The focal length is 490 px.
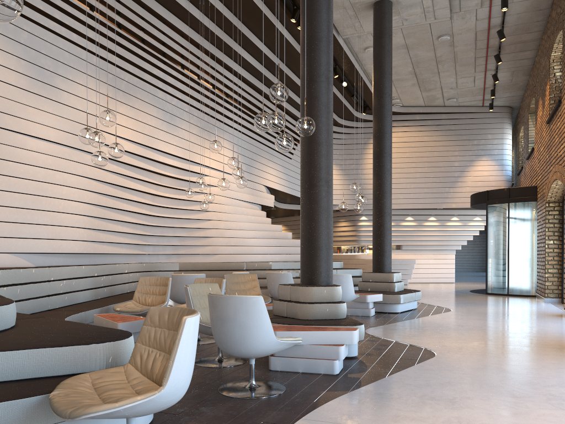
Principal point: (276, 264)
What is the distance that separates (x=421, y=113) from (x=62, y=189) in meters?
13.6

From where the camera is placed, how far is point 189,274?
25.0 feet

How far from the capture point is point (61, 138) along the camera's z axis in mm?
6417

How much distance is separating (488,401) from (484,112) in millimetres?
15624

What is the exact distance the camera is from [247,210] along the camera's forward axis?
1144 centimetres

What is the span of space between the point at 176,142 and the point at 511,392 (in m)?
7.12

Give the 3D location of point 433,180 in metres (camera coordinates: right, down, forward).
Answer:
(5.47, -2.93, 17.01)

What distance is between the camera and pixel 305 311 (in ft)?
17.1

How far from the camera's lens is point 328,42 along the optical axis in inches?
213

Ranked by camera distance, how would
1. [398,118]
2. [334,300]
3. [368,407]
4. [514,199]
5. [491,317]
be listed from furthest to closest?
[398,118]
[514,199]
[491,317]
[334,300]
[368,407]

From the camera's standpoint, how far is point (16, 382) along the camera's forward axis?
102 inches

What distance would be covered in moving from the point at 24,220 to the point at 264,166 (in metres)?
7.55

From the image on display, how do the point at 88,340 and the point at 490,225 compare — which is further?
the point at 490,225

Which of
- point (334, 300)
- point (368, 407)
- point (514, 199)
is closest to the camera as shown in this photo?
point (368, 407)

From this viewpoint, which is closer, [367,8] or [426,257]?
[367,8]

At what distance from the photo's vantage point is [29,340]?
2799 mm

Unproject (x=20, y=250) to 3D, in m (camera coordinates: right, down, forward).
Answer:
(-3.08, -0.17, 5.85)

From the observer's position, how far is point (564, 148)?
8.59 metres

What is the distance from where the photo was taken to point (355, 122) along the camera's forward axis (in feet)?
56.2

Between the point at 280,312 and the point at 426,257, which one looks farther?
the point at 426,257

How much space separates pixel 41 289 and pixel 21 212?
966 millimetres

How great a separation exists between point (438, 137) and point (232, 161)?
40.7ft

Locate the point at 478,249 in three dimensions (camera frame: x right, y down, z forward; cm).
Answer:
(1336, -102, 3230)
